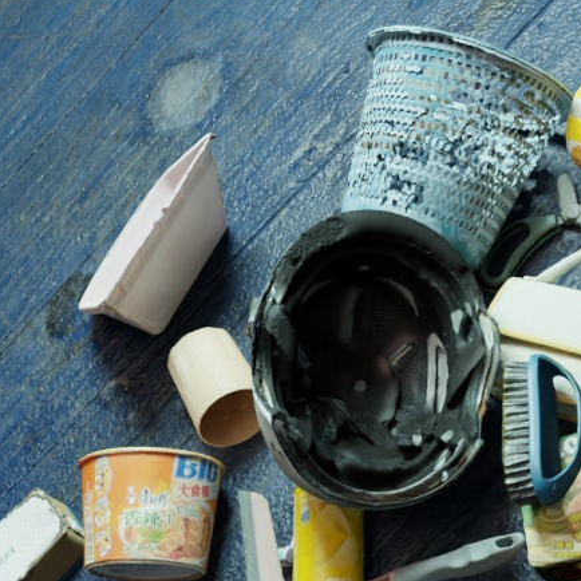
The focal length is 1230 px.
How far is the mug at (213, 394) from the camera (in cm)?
131.7
